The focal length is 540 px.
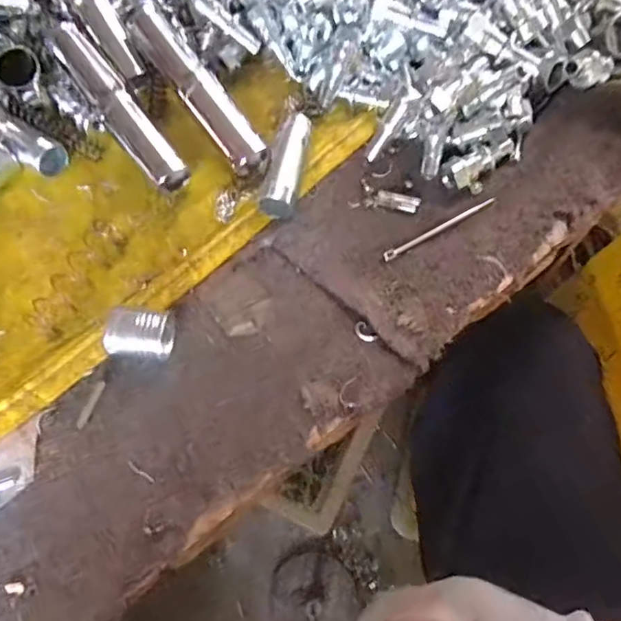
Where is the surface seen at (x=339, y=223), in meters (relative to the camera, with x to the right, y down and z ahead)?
(0.019, -0.057, 0.353)

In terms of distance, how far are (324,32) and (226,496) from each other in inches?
12.35

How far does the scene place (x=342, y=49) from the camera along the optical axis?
372mm

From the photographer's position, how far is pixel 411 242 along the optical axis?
34.5cm

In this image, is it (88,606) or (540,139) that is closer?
(88,606)

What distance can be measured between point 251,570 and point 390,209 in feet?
2.193

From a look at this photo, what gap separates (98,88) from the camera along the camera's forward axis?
0.357m

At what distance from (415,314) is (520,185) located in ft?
0.398

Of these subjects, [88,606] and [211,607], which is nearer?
[88,606]

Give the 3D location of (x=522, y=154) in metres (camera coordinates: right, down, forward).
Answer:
(0.143, -0.106, 0.363)

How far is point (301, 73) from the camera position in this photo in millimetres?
397

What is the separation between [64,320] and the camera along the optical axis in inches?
12.97

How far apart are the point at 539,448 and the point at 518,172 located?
0.289 metres

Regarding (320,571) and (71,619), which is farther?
(320,571)

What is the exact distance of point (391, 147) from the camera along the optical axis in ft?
1.241

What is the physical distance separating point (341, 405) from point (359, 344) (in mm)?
39

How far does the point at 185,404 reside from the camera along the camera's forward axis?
311mm

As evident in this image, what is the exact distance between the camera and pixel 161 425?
30.7 centimetres

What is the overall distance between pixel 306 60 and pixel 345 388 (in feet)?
0.801

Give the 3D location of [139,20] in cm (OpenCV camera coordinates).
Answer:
(-11.5, -19.4, 36.5)

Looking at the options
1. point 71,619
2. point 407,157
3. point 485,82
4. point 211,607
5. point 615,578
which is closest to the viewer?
point 71,619

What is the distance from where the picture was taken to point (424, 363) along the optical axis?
0.317 metres

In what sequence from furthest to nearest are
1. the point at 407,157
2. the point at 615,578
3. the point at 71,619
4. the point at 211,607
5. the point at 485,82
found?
the point at 211,607
the point at 615,578
the point at 407,157
the point at 485,82
the point at 71,619
